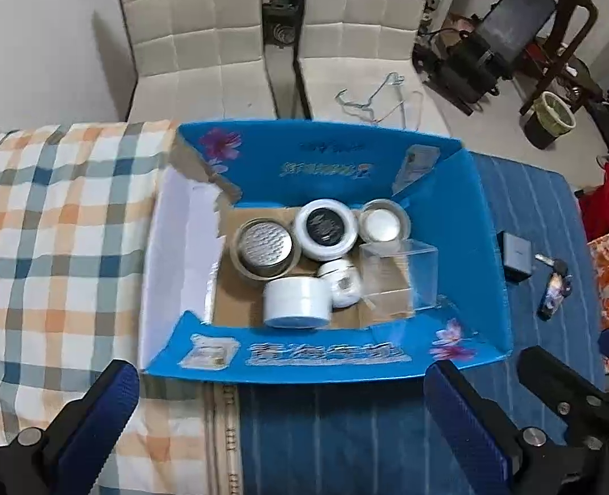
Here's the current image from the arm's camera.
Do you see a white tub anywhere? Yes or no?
yes
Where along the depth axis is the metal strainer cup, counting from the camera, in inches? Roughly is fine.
14 inches
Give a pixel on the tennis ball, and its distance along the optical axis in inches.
not in frame
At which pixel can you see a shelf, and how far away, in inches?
shelf not found
